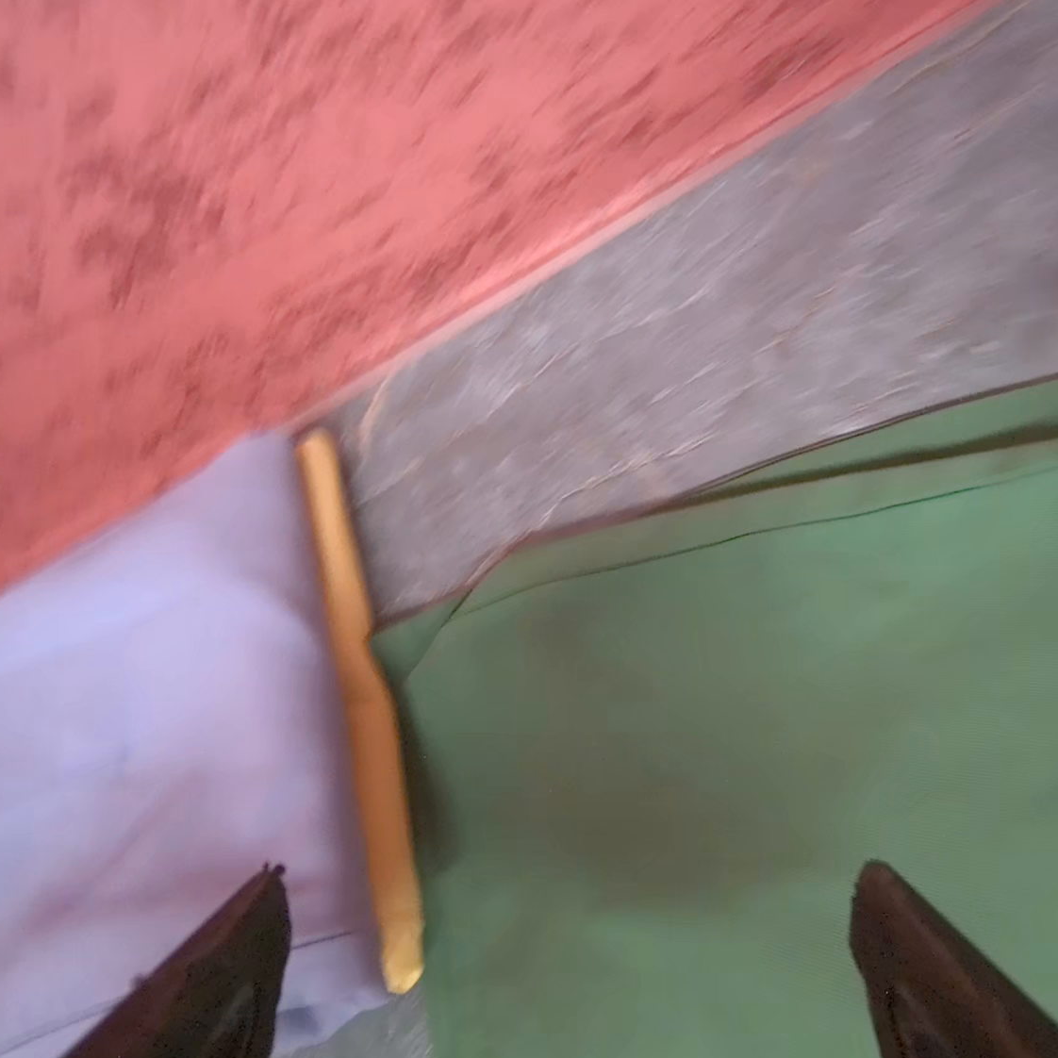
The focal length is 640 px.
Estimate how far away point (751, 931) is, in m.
0.205
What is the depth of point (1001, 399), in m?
0.238
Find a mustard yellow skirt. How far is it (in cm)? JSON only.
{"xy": [358, 664], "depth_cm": 26.6}
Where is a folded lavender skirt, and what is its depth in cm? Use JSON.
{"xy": [92, 761], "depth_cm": 24.4}
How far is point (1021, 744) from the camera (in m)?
0.199
